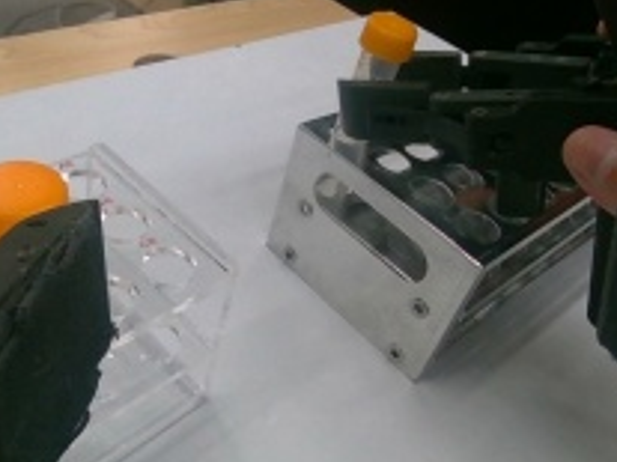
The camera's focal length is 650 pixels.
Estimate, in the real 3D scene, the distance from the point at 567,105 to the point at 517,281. 11.2 cm
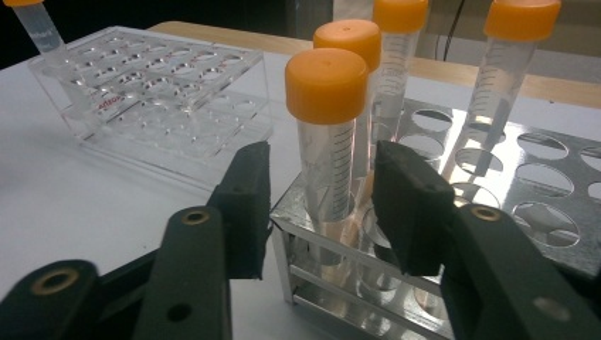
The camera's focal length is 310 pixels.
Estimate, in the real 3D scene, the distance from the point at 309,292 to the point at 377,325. 3.5 cm
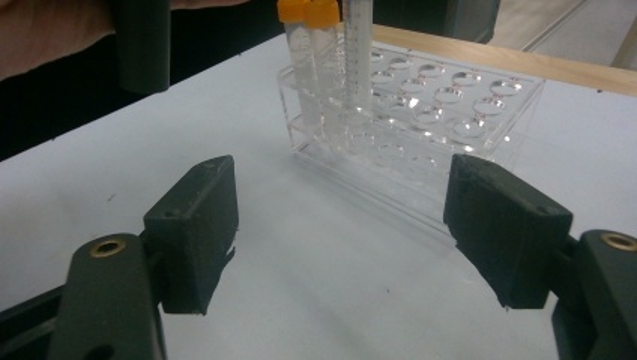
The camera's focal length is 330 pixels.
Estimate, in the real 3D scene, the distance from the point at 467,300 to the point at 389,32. 44.6 cm
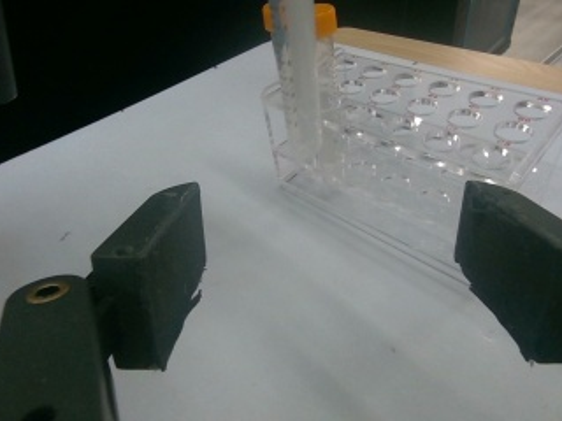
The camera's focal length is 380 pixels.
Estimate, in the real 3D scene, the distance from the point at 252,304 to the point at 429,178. 11.5 cm
